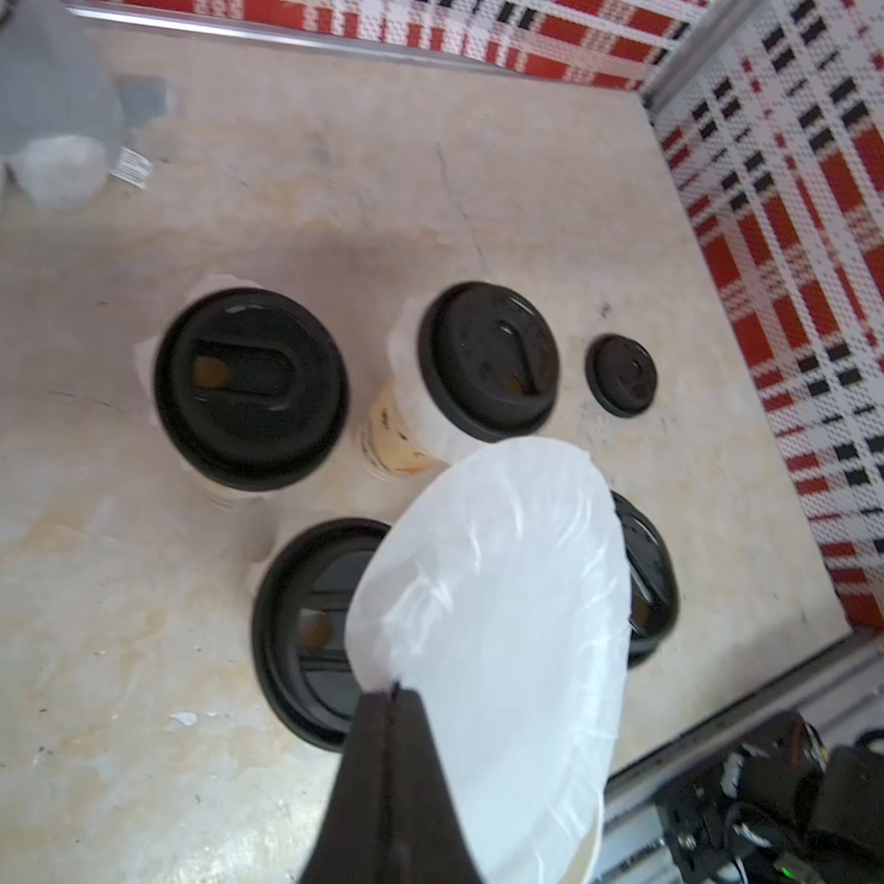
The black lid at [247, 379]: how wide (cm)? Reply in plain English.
The estimated width of the black lid at [247, 379] is 8.2 cm.
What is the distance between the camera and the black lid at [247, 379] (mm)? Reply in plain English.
The estimated depth of the black lid at [247, 379] from the camera is 218 mm.
